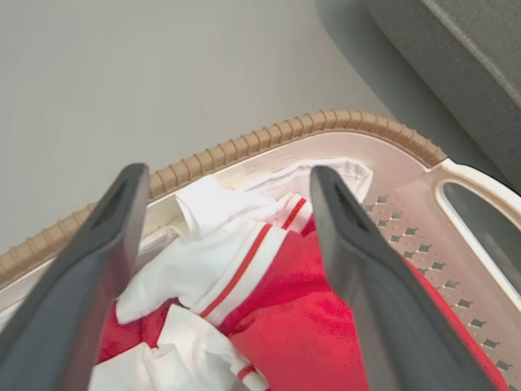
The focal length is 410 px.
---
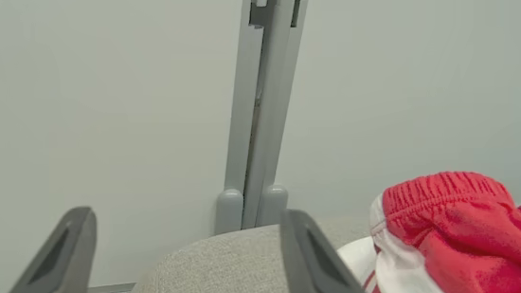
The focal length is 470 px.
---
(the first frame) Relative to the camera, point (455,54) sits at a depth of 13in.
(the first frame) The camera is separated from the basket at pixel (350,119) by 9in.
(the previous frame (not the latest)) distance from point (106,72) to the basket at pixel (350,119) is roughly 9in
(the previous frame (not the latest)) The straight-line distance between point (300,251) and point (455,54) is 9in.
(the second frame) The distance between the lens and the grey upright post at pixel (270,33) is 24in.
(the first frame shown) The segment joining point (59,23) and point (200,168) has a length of 11in.
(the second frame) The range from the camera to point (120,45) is 21in.
